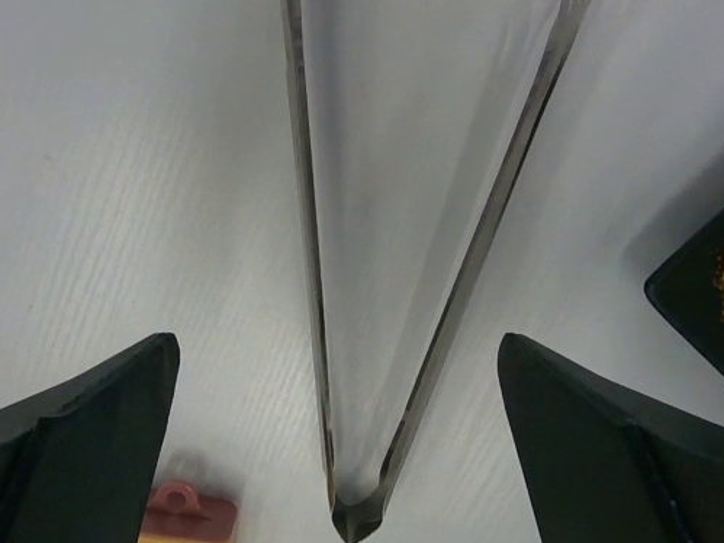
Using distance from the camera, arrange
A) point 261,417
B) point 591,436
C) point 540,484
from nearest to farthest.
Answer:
point 591,436
point 540,484
point 261,417

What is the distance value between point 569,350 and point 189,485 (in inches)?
6.69

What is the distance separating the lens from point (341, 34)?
8.21 inches

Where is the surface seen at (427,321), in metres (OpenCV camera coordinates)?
(0.027, 0.021, 0.235)

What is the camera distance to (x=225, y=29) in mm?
207

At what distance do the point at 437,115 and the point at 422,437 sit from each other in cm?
13.5

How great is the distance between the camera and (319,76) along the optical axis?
212 millimetres

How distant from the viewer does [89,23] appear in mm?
205

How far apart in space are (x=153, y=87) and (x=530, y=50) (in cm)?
14.2

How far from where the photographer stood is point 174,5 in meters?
0.204

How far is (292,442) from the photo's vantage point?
0.246m

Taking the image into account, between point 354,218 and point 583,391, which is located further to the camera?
point 354,218

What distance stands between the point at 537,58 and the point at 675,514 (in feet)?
0.588

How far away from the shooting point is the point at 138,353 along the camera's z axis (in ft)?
0.409

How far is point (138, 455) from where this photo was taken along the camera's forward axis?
0.121 metres

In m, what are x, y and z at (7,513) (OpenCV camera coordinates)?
(-0.047, 0.032, 0.074)

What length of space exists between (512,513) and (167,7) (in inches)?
9.97

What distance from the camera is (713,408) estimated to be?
0.811 feet

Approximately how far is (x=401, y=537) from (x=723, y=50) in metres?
0.239

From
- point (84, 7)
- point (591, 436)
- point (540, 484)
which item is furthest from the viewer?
point (84, 7)

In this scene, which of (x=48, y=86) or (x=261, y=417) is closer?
(x=48, y=86)

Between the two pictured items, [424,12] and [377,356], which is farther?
[377,356]

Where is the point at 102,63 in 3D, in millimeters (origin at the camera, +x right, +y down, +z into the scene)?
(-97, -78, 208)
